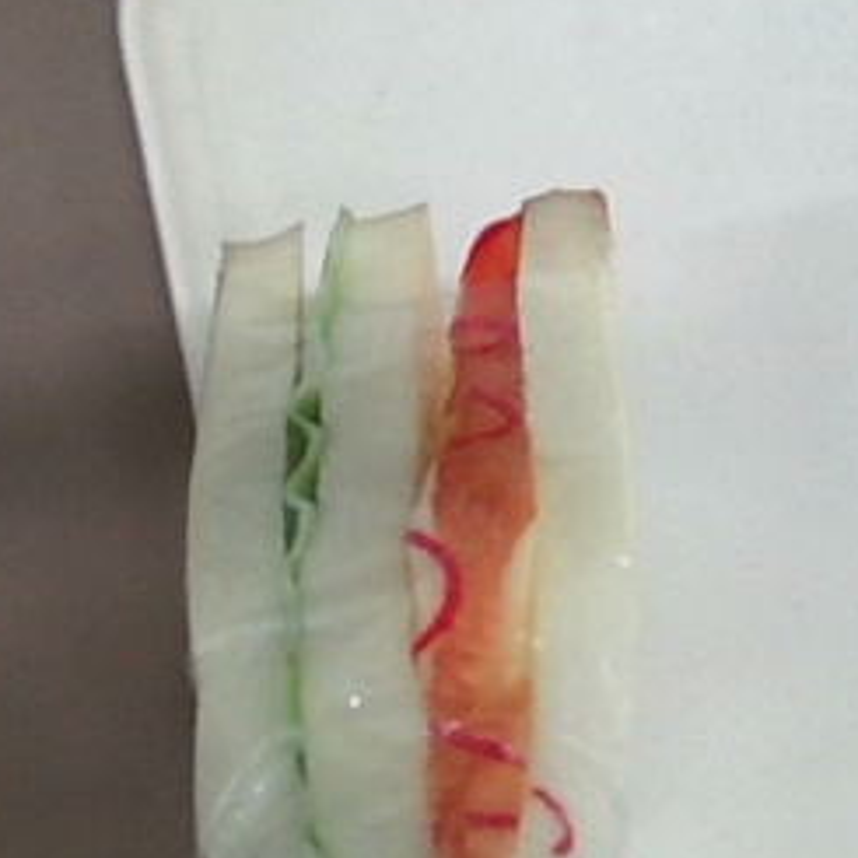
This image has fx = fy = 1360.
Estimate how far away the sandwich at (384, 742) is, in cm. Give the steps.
Actual size ≈ 3.6 cm
Endpoints: (194, 742), (625, 742)
Size in the image = 625 − 194 = 431 px
Distance from the camera = focal length × actual size / size in the image = 1360 × 3.6 / 431 = 11.4 cm
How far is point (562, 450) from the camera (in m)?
0.12
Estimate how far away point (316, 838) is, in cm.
10.7
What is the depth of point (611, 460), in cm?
12.1
